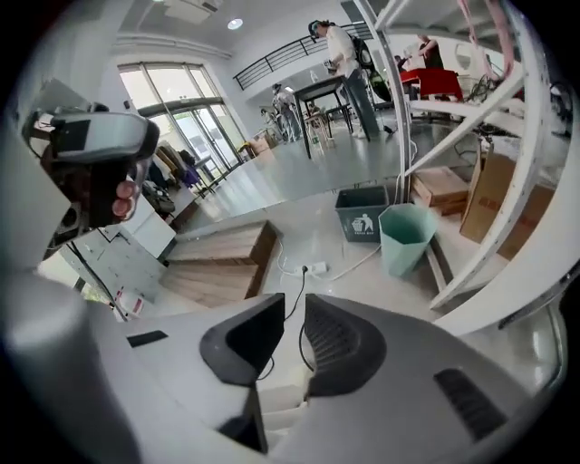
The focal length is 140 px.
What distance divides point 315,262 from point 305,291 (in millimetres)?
196

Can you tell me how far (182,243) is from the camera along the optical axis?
64.95 inches

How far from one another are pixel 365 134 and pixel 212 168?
12.313 ft

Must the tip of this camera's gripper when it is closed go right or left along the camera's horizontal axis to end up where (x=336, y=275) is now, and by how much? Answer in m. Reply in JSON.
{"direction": "right", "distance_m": 0.252}

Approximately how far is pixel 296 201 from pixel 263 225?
1.061ft

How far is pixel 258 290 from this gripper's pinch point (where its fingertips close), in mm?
859

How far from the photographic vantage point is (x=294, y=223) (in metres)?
1.026

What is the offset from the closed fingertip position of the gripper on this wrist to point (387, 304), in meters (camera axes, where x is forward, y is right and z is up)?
(0.394, 0.436, -0.295)

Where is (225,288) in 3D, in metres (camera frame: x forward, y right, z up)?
(0.841, -0.466, -0.423)

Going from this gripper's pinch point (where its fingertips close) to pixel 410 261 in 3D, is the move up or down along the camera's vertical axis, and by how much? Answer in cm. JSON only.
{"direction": "down", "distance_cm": 8.5}

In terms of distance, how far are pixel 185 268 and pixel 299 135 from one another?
4.028 metres

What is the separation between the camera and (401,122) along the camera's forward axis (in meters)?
0.423

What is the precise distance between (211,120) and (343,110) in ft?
14.230

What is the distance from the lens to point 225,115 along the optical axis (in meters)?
3.997

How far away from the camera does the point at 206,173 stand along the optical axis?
310.5 cm

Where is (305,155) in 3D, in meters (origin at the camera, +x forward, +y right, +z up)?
(1.683, 0.171, 0.953)

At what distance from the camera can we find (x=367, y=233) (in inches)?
28.02

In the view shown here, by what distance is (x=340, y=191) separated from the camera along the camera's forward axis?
2.503 feet

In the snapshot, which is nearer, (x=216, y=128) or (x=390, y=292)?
(x=390, y=292)

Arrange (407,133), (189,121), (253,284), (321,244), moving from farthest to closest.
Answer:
(189,121)
(321,244)
(253,284)
(407,133)

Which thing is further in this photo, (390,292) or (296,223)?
(296,223)

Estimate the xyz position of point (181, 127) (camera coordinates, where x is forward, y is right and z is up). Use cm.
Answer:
(266.0, -309.9, 279.4)

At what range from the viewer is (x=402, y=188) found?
638 mm

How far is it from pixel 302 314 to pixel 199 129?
5.162 meters

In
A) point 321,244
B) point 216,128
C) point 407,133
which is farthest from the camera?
point 216,128

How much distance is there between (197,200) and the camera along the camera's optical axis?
8.718 feet

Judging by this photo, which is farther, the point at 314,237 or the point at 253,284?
the point at 314,237
